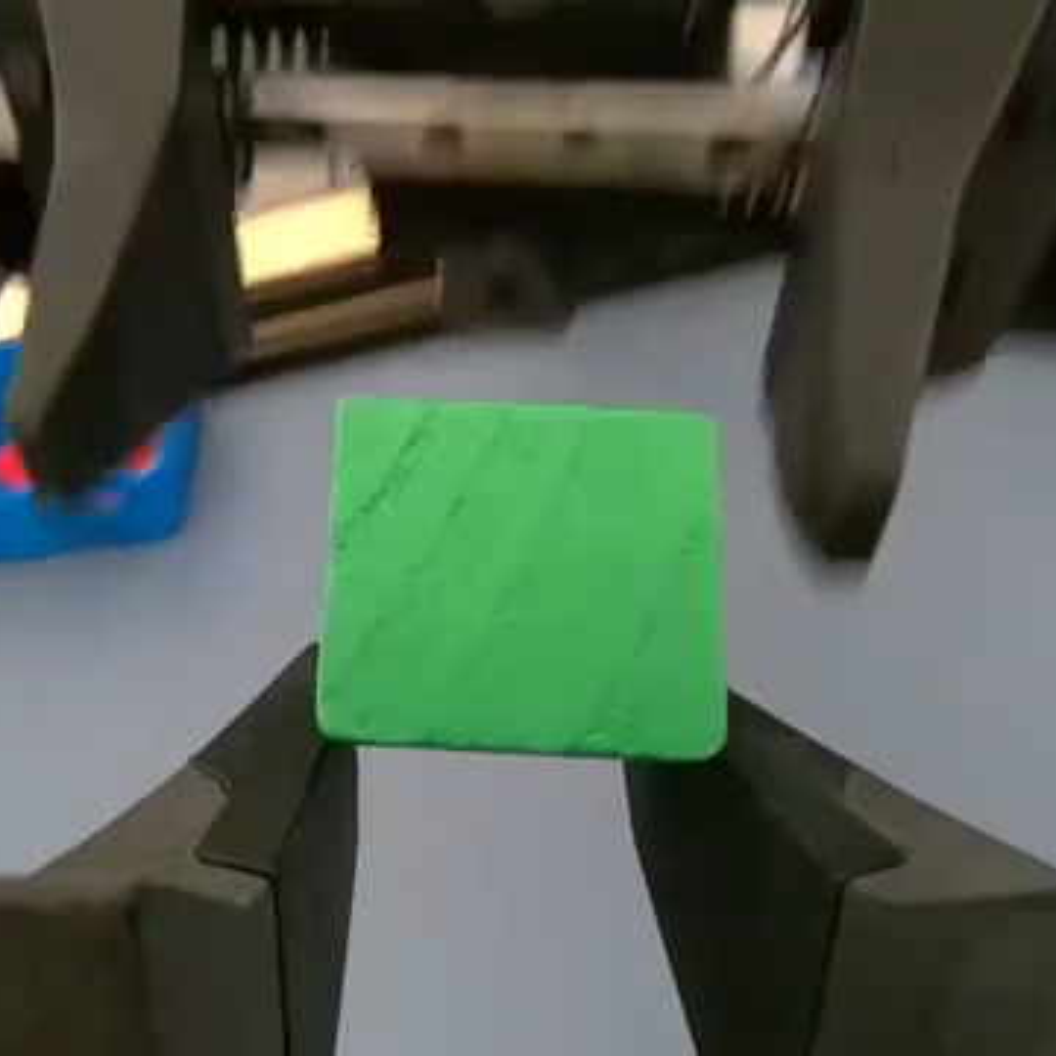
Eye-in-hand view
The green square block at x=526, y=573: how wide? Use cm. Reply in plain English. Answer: The real-world width of the green square block at x=526, y=573 is close to 3.0 cm.
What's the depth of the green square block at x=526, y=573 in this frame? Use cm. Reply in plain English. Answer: In this image, the depth of the green square block at x=526, y=573 is roughly 7.2 cm.
